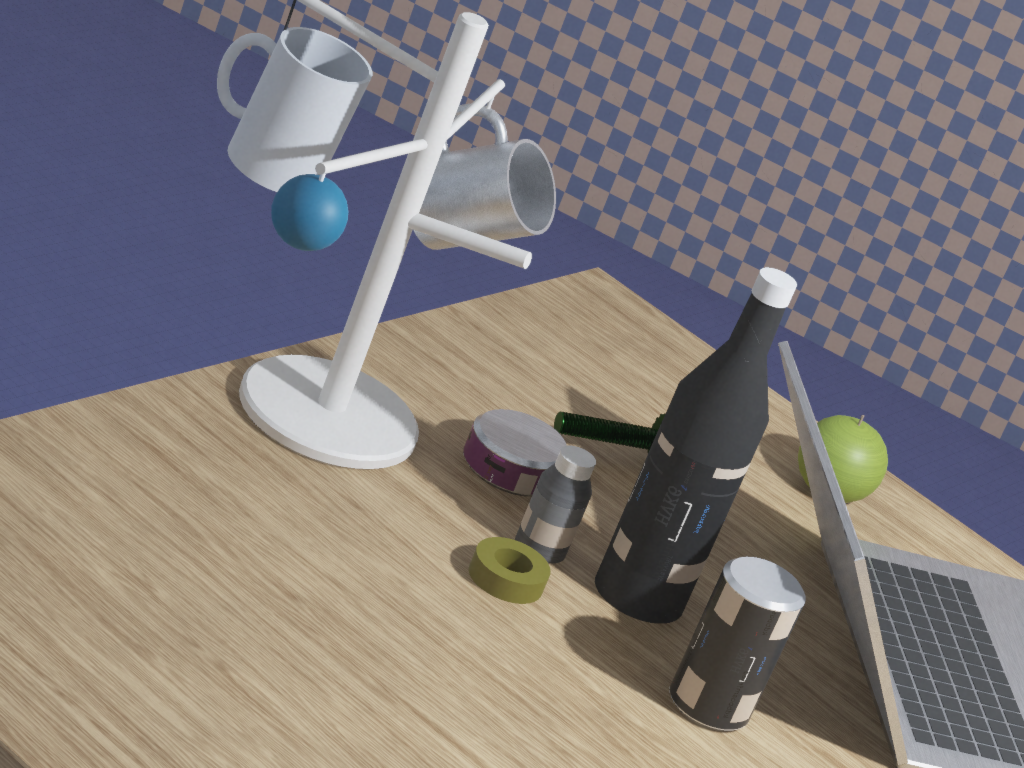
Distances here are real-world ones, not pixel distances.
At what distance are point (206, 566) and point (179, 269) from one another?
247.4cm

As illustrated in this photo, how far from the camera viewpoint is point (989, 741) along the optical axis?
2380mm

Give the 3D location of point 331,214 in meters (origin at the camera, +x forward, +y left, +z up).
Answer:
(2.196, 0.132, 0.124)

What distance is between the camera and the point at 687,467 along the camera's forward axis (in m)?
2.317

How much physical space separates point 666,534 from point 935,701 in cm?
26.4

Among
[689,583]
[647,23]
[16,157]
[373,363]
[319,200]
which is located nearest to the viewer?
[319,200]

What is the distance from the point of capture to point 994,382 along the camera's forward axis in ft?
16.844

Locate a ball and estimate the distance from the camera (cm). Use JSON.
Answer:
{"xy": [309, 212], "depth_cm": 219.0}

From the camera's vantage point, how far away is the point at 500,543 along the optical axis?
237.0 cm

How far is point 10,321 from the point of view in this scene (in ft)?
14.304

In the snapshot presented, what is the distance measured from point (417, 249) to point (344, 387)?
101.21 inches

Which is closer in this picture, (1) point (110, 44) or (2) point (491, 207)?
(2) point (491, 207)

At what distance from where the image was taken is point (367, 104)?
542.7 cm

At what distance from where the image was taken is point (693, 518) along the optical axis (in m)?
2.336

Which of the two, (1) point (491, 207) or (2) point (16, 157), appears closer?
(1) point (491, 207)

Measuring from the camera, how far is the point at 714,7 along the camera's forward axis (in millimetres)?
5109

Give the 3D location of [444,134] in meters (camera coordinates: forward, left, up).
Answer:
(2.352, 0.053, 0.195)

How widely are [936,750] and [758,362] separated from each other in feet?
1.105
